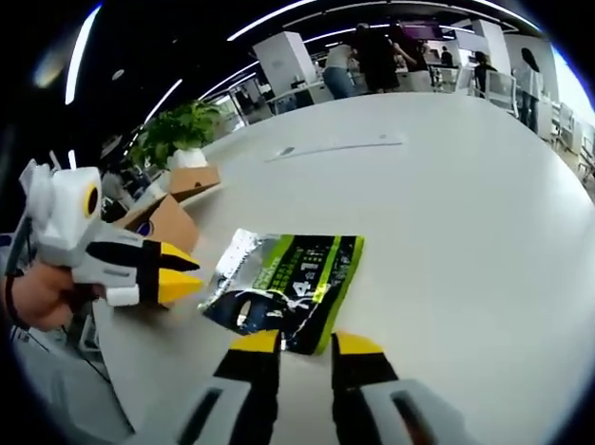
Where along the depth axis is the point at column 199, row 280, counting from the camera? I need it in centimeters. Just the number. 17
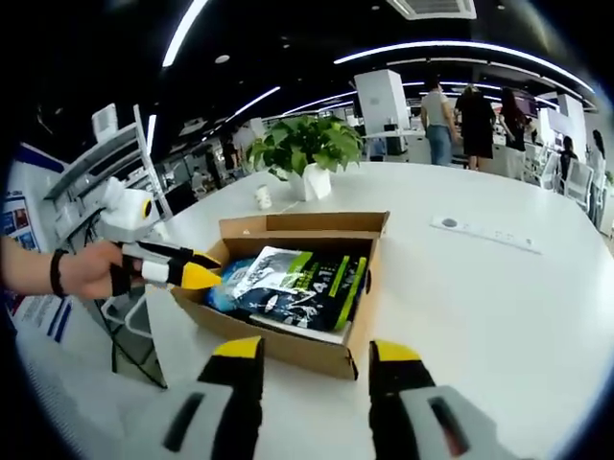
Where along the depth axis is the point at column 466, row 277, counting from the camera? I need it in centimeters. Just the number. 26
